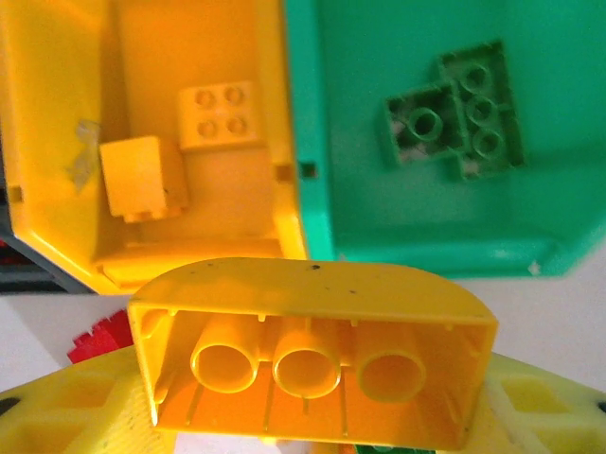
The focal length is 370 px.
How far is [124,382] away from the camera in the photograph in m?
0.071

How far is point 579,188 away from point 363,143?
4.06 inches

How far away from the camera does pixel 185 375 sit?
74 millimetres

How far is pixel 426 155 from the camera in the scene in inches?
6.67

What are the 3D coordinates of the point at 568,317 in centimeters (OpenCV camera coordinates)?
(15.0, 5.1, 20.6)

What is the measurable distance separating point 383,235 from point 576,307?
120 mm

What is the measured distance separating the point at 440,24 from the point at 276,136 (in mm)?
128

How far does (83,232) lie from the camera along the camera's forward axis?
0.599 ft

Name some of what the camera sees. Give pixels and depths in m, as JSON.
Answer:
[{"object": "green bin", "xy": [397, 218], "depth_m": 0.210}, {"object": "yellow brick", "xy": [312, 364], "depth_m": 0.073}, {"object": "yellow bin", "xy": [218, 46], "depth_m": 0.212}]

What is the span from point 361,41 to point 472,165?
9.1 cm

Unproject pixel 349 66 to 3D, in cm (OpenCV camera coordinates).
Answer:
(2.7, -8.9, 20.6)

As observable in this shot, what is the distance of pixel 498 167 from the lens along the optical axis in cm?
18.5

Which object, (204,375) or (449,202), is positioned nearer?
(204,375)

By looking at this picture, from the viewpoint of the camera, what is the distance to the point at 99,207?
195 millimetres

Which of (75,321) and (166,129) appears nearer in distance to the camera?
(166,129)

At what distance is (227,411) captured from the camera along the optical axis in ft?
0.248

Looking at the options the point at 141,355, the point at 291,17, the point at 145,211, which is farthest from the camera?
the point at 145,211

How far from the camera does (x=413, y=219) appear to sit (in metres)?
0.209
